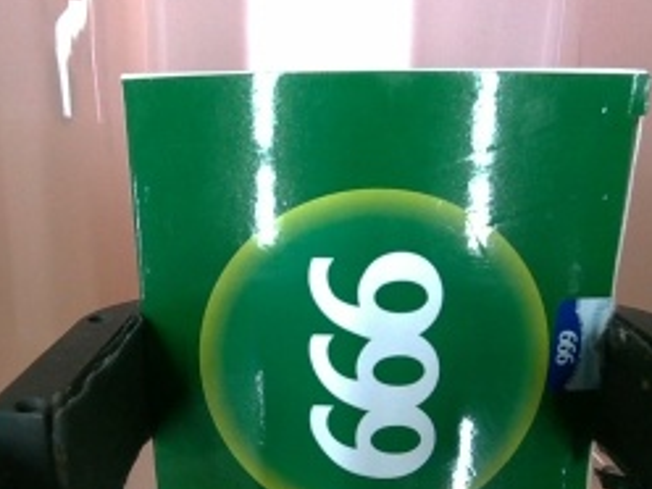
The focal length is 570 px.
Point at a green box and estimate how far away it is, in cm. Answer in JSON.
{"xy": [382, 209], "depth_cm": 7.9}
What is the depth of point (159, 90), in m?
0.08
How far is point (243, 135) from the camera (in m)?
0.08
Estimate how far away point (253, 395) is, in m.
0.09
